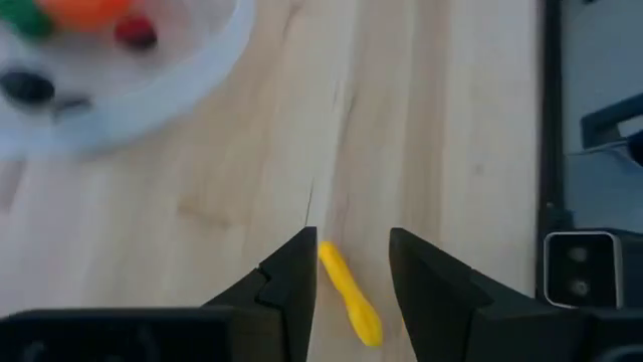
### When handing tools across in bottom-to-top image order, which of the dark round berry near column 27, row 88 or the small red berry near column 135, row 31 passes over last?
The small red berry.

### If this picture were rotated 180 degrees, would the small red berry near column 135, row 31 end up to the right or left of the dark round berry near column 27, row 88?
Left.

### Pushing the small red berry near column 135, row 31 away from the dark round berry near column 27, row 88: left or right, camera view?
Right.

